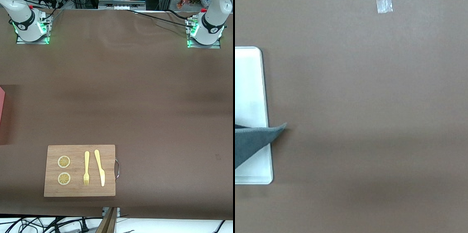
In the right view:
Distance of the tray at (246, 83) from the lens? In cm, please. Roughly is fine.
~57 centimetres
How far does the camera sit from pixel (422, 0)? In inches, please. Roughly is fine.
~20 inches
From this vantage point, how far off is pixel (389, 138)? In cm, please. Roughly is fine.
~55 centimetres
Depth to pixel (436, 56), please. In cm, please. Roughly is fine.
~52 centimetres
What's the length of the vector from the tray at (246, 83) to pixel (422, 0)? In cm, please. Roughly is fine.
~32 centimetres
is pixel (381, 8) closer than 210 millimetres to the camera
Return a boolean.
false
